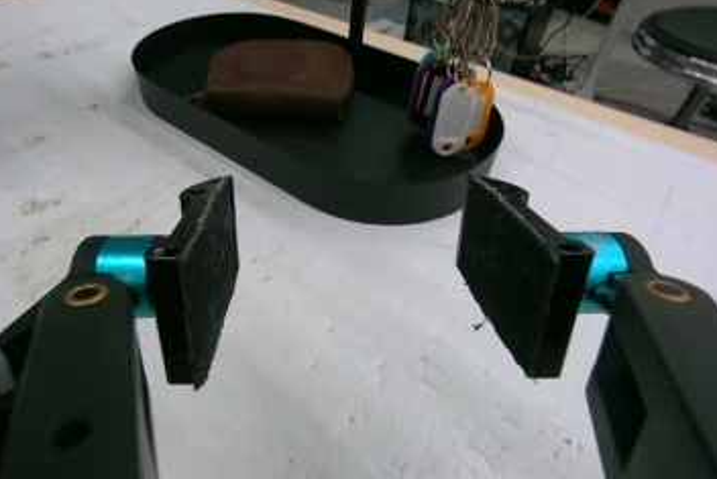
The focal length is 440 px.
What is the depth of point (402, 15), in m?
2.25
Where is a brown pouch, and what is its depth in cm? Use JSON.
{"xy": [280, 78], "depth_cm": 31.9}
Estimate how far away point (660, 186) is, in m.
0.28
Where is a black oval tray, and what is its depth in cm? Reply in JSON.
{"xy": [359, 168], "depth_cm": 29.0}
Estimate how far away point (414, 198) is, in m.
0.24
